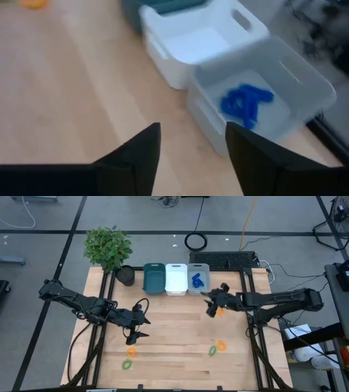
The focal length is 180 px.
Along the gripper's pointing direction, the grey bin at (x=305, y=81) lies ahead of the fingertips by 18.5 cm.
For the fingers to line up with the grey bin at (x=305, y=81), the hand should shift 20.4 cm to the right.
